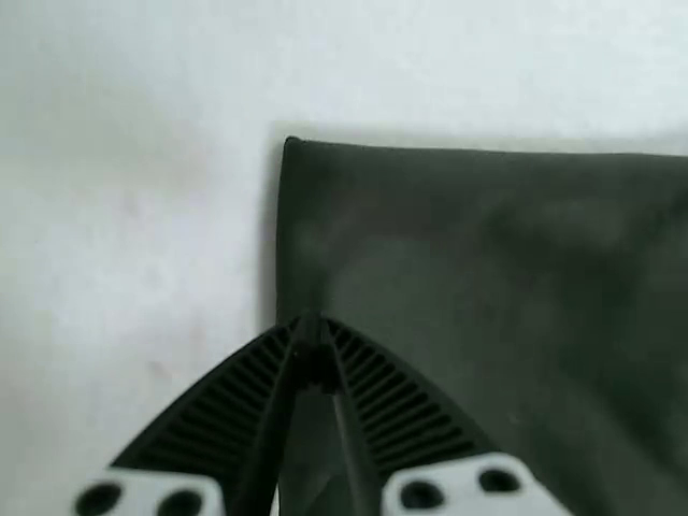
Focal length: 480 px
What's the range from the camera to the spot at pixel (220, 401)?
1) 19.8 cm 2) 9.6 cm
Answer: 2
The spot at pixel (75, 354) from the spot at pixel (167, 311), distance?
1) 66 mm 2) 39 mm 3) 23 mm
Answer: 2
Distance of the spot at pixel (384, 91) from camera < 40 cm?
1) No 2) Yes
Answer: 2
